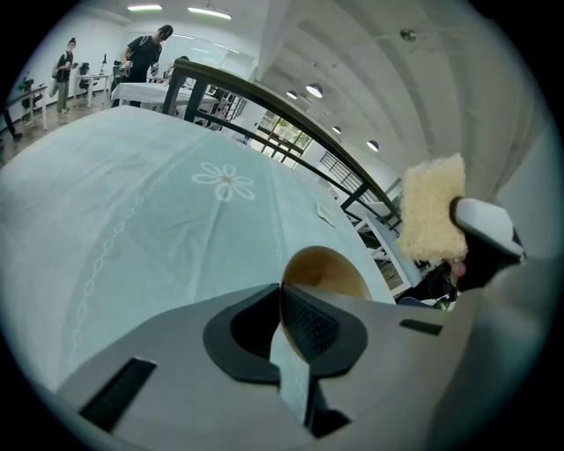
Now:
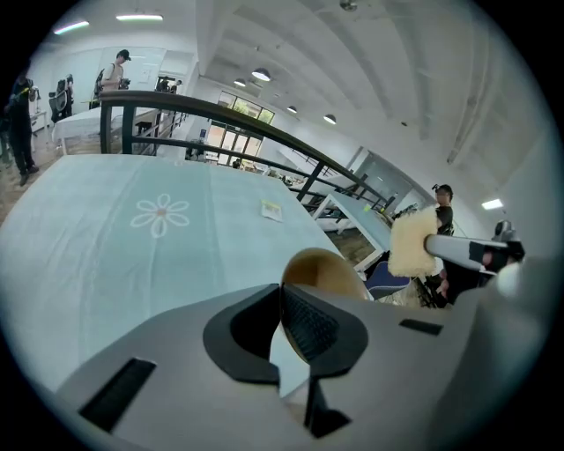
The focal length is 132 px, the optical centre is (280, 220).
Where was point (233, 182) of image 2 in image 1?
[290, 178]
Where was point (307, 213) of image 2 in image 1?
[352, 226]
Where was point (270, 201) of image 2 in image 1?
[323, 205]
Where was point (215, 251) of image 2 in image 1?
[279, 233]
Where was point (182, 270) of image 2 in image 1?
[246, 242]
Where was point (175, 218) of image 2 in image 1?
[241, 190]
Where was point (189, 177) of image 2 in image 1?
[252, 160]
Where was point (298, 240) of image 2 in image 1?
[348, 248]
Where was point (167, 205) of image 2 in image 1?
[233, 176]
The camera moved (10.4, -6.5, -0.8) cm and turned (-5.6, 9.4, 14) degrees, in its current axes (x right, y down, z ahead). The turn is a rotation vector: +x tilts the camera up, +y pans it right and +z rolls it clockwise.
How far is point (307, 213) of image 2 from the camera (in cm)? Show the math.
In image 1: (352, 226)
Lens distortion: too large to triangulate
Depth ≈ 63.0 cm
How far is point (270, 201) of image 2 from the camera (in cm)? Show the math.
In image 1: (323, 205)
Lens distortion: small
Corrected for the turn = (323, 205) rotated by (5.6, -9.4, -14) degrees = (295, 185)
Shift in x = 295 − 270 = 25 px
Pixels from centre = 295 − 280 = 15 px
Depth = (focal length × move right − pixels from centre × move ahead) / shift = (132 × 10.4 − 15 × (-0.8)) / 25 = (1372.8 − (-12)) / 25 = 1384.8 / 25 = 55.4 cm
